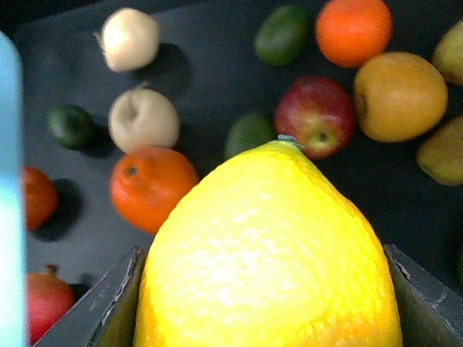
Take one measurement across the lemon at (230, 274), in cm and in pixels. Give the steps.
Real span ≈ 5.4 cm
Edges: (142, 274), (390, 274)
Apparent span = 390 − 142 = 248 px
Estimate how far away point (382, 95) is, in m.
0.380
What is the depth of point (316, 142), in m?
0.409
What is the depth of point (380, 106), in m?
0.382
